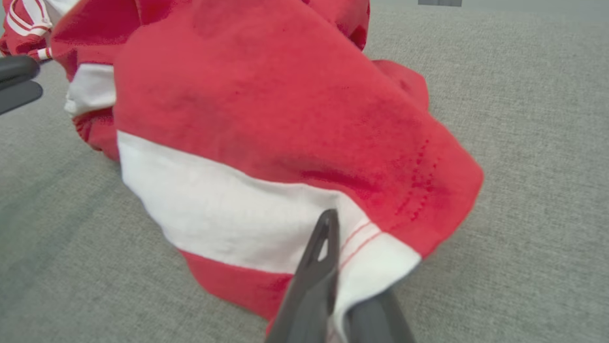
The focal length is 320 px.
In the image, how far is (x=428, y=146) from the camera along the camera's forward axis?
93 millimetres

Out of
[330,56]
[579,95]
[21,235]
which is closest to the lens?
[330,56]

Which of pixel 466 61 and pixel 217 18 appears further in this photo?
pixel 466 61

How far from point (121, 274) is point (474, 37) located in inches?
10.53

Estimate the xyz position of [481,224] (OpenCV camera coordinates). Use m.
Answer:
(0.073, 0.021, 0.126)

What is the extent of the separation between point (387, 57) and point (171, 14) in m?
0.14

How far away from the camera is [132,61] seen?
0.15 meters

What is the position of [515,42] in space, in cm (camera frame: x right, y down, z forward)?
(14.8, -9.1, 21.9)

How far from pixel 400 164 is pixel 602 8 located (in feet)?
1.98

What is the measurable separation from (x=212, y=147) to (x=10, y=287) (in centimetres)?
14.0

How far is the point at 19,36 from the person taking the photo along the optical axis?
386 mm

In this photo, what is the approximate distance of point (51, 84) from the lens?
31.7cm

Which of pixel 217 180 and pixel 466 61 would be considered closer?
pixel 217 180

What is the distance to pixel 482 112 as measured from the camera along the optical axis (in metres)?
0.17

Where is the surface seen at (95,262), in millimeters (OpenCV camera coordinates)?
(-102, 45, 160)

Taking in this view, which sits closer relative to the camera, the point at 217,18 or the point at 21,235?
the point at 217,18

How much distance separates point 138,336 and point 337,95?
0.404 feet

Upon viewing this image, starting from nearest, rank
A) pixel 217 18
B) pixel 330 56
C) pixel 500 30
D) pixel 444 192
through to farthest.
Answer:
1. pixel 444 192
2. pixel 330 56
3. pixel 217 18
4. pixel 500 30

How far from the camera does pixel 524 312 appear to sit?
10.2 cm

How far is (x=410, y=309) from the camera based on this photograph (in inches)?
4.37

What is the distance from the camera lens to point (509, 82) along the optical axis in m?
0.18

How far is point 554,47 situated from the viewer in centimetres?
20.8

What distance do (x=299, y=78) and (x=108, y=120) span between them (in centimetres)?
12.5
